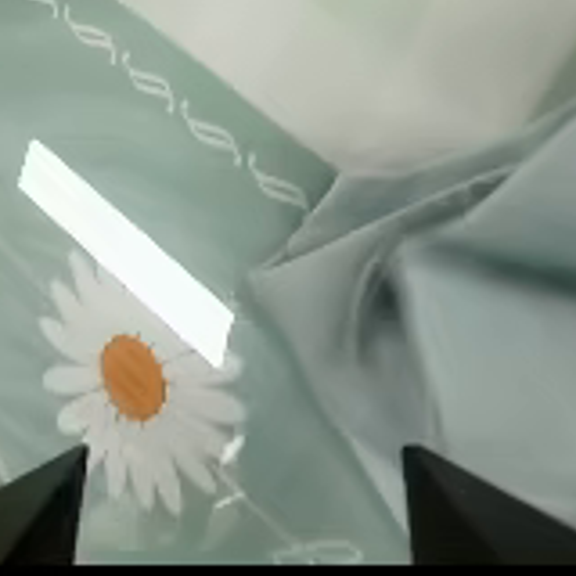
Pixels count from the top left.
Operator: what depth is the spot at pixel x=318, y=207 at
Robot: The spot at pixel x=318, y=207 is at a depth of 11.8 inches.
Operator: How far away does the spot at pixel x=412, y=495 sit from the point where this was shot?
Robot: The z-distance from the camera to the spot at pixel x=412, y=495 is 7.5 inches.
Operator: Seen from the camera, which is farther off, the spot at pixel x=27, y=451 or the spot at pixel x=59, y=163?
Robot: Of the spot at pixel x=27, y=451 and the spot at pixel x=59, y=163, the more distant from the viewpoint is the spot at pixel x=27, y=451.
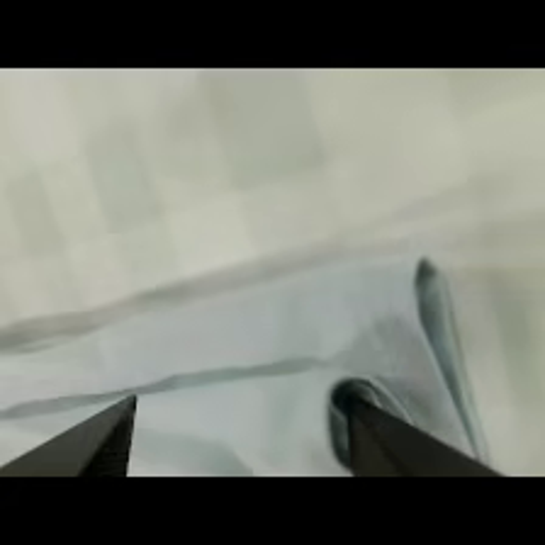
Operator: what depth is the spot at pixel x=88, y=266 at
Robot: The spot at pixel x=88, y=266 is at a depth of 11.0 inches.
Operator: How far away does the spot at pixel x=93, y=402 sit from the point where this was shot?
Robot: The z-distance from the camera to the spot at pixel x=93, y=402 is 12.9 inches.
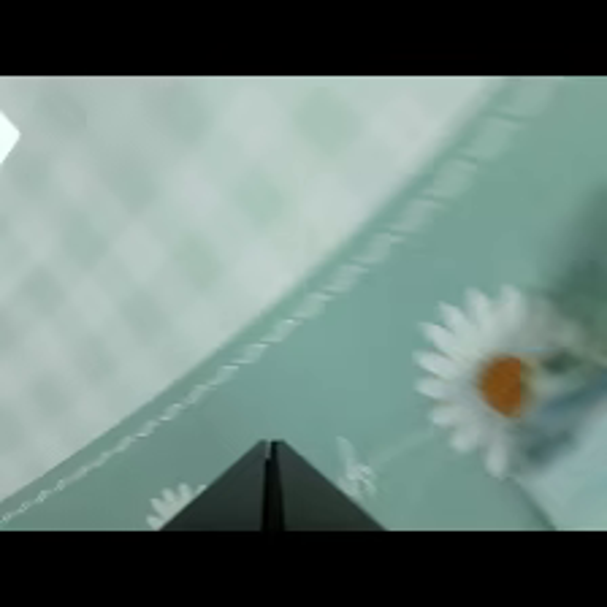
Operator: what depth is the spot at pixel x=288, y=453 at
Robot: The spot at pixel x=288, y=453 is at a depth of 7.2 inches.
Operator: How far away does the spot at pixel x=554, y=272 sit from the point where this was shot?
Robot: The z-distance from the camera to the spot at pixel x=554, y=272 is 16.1 inches.
